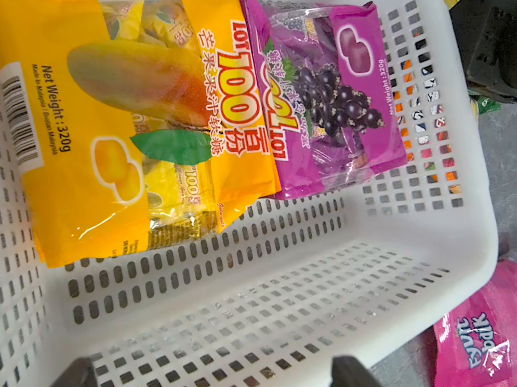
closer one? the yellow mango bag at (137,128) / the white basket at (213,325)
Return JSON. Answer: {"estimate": "yellow mango bag"}
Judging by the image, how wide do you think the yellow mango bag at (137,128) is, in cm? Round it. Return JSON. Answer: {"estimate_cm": 14}
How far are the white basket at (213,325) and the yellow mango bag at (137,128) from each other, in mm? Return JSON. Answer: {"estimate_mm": 129}
